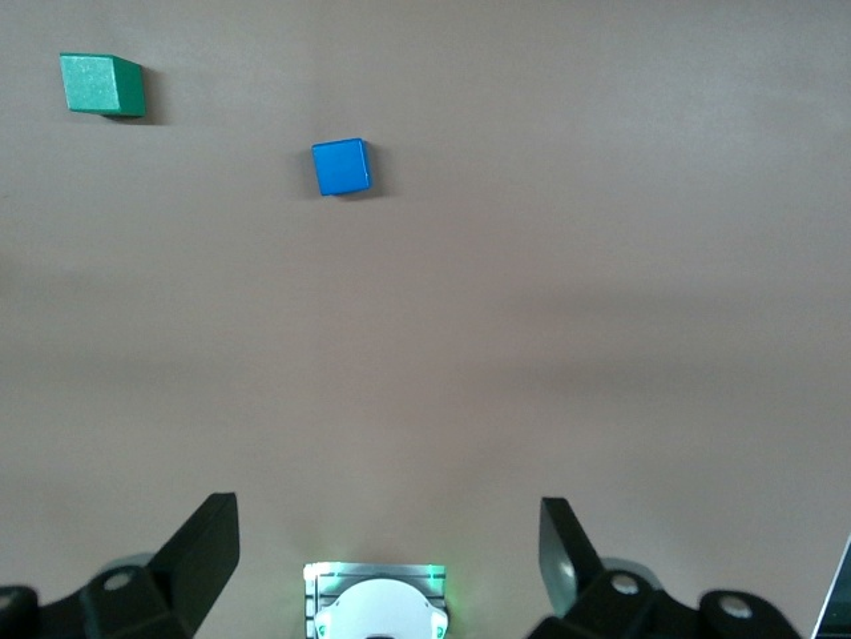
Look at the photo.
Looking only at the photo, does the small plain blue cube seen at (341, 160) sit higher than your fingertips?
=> yes
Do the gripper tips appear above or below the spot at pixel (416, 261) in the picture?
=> below
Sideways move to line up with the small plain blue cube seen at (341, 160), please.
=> 7.2 centimeters to the left
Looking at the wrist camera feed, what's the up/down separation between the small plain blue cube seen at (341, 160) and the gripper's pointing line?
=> 17.8 centimeters up
